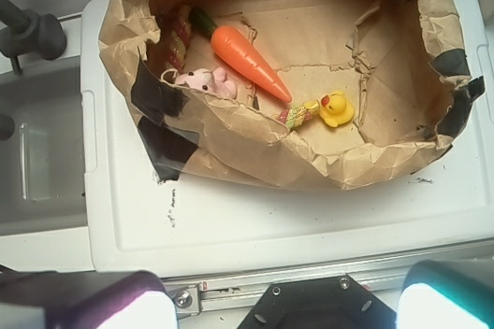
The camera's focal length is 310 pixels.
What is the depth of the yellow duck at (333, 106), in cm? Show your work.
Real size ~ 3.1 cm
Endpoints: (325, 95), (344, 122)
Size in the image = sqrt((344 - 325)**2 + (122 - 95)**2) = 33 px
Depth = focal length * real size / size in the image = 310 * 3.1 / 33 = 29.1 cm
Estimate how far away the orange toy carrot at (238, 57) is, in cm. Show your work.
Real size ~ 2.8 cm
Endpoints: (230, 66), (251, 45)
Size in the image = sqrt((251 - 230)**2 + (66 - 45)**2) = 30 px
Depth = focal length * real size / size in the image = 310 * 2.8 / 30 = 28.9 cm
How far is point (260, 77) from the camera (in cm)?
28.4
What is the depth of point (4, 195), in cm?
30.0
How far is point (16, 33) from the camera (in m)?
0.279
